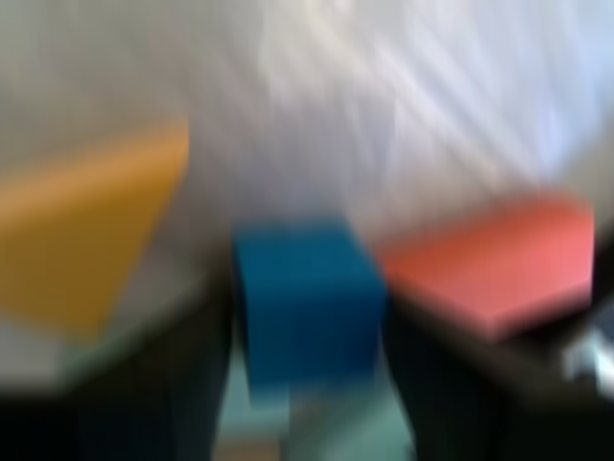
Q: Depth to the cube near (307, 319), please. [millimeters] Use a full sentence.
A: The distance from the camera to the cube near (307, 319) comes out to 92mm.
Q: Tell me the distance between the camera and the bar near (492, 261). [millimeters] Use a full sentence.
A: In camera coordinates, the bar near (492, 261) has a depth of 123mm.
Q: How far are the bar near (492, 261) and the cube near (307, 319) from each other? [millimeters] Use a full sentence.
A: The real-world distance between the bar near (492, 261) and the cube near (307, 319) is approximately 61mm.
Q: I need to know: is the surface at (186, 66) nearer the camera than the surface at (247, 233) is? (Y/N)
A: Y.
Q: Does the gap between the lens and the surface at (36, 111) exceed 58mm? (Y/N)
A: Y.
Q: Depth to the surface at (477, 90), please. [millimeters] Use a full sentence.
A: Looking through the camera, the surface at (477, 90) is about 116mm away.
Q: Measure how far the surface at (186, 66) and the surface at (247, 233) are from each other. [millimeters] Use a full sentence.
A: The 3D distance between the surface at (186, 66) and the surface at (247, 233) comes to 46mm.
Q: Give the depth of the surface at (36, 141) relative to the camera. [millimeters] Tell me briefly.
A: The surface at (36, 141) lies at roughly 95mm from the camera.
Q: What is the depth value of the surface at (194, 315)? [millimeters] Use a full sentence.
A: The camera sees the surface at (194, 315) at a depth of 79mm.
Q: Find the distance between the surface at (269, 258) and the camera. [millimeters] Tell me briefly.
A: The camera is separated from the surface at (269, 258) by 101mm.
